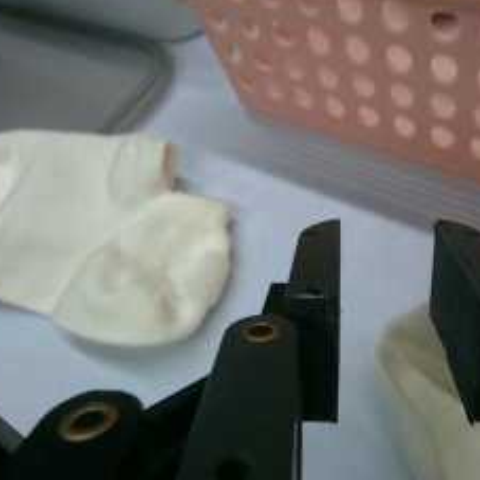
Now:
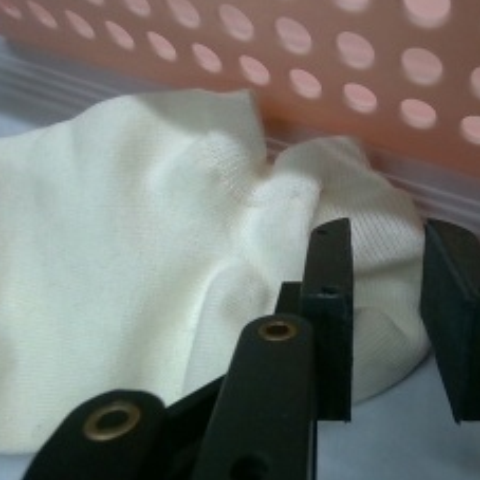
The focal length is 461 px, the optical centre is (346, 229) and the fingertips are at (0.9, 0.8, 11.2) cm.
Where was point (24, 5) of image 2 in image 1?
[289, 91]
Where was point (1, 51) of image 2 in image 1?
[245, 120]
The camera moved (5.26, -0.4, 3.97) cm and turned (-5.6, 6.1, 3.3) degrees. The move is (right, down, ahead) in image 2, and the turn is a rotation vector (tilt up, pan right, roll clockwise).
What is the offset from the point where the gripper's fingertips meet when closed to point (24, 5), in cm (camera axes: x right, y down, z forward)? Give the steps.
Same point in image 1: (289, 91)
Lens distortion: small
Without the rotation = (289, 91) rotated by (5.6, -6.1, -3.3) degrees = (226, 42)
Parallax in x = 226 − 24 = 202 px
Pixels from centre = 226 − 346 = -120 px
Depth = (focal length × move right − pixels from centre × move ahead) ÷ parallax = (461 × 5.26 − (-120) × 3.97) ÷ 202 = (2424.86 − (-476.4)) ÷ 202 = 2901.26 ÷ 202 = 14.4 cm
Right of the camera ≈ -10.2 cm
Down from the camera ≈ -7.1 cm
From the fingertips = (right, down, depth) − fingertips = (-10.2, -7.1, 14.4) − (0.9, 0.8, 11.2) = (-11.1, -7.9, 3.2) cm
Between the fingers? no
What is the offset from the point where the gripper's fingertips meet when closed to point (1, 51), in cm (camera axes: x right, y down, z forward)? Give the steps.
Same point in image 1: (245, 120)
Lens distortion: small
Without the rotation = (245, 120) rotated by (5.6, -6.1, -3.3) degrees = (180, 75)
Parallax in x = 180 − 1 = 179 px
Pixels from centre = 180 − 346 = -166 px
Depth = (focal length × move right − pixels from centre × move ahead) ÷ parallax = (461 × 5.26 − (-166) × 3.97) ÷ 179 = (2424.86 − (-659.02)) ÷ 179 = 3083.88 ÷ 179 = 17.2 cm
Right of the camera ≈ -13.1 cm
Down from the camera ≈ -6.7 cm
From the fingertips = (right, down, depth) − fingertips = (-13.1, -6.7, 17.2) − (0.9, 0.8, 11.2) = (-14.0, -7.5, 6.0) cm
Between the fingers? no
